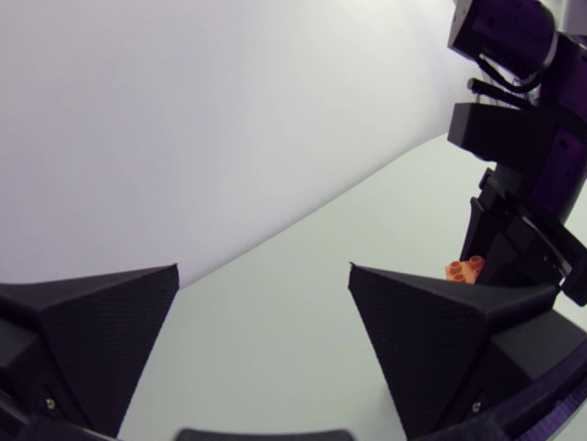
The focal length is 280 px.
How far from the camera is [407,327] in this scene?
0.073m

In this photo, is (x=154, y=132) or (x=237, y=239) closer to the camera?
(x=154, y=132)

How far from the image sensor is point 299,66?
61.7 centimetres

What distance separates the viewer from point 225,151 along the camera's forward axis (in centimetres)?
59.0

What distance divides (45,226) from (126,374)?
626mm

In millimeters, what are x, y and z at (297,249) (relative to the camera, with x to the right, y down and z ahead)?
(9, 58, 562)

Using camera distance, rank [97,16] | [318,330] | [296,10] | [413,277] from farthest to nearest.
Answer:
1. [296,10]
2. [97,16]
3. [318,330]
4. [413,277]

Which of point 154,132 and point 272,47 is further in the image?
point 272,47

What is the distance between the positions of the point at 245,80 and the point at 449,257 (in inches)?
21.47

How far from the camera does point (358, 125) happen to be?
0.726 metres

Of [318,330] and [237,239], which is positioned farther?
[237,239]

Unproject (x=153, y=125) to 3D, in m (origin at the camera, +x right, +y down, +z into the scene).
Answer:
(-0.294, -0.199, 0.509)

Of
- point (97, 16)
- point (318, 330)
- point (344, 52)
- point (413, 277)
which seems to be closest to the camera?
point (413, 277)

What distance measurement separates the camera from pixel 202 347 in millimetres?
388

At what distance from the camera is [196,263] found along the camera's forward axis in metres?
0.616

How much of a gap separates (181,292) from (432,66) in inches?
42.80

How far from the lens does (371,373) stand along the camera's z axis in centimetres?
25.4

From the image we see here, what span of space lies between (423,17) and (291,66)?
2.208ft

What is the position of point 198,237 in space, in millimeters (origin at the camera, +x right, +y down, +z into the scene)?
(-214, 39, 606)

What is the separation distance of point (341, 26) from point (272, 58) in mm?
258

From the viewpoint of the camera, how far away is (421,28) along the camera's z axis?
774 mm

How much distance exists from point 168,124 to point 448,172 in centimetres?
63.7

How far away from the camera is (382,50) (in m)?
0.716
